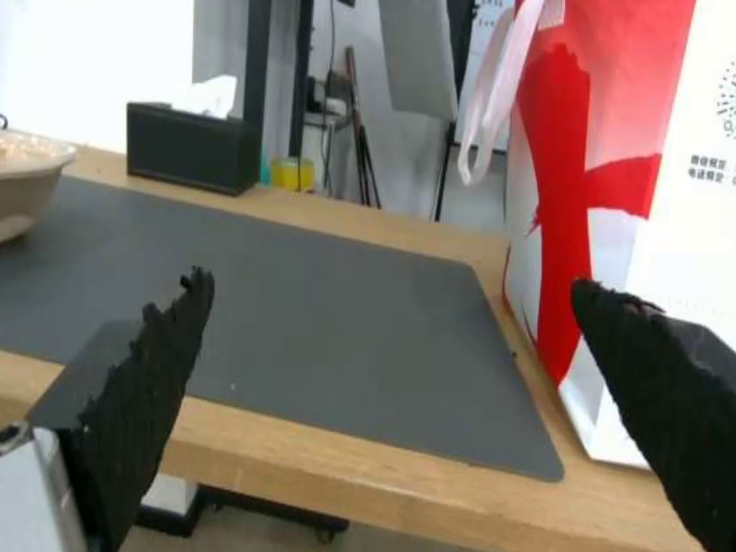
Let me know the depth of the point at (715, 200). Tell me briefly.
The z-distance from the camera to the point at (715, 200) is 26.2 cm.
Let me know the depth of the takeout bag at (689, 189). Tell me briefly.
The z-distance from the camera to the takeout bag at (689, 189) is 26.3 cm.
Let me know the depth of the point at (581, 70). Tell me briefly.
The z-distance from the camera to the point at (581, 70) is 30.2 cm.
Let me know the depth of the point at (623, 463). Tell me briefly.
The z-distance from the camera to the point at (623, 463) is 32.3 cm.
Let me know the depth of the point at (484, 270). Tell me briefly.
The z-distance from the camera to the point at (484, 270) is 66.3 cm.
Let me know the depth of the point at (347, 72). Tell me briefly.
The z-distance from the camera to the point at (347, 72) is 286.6 cm.
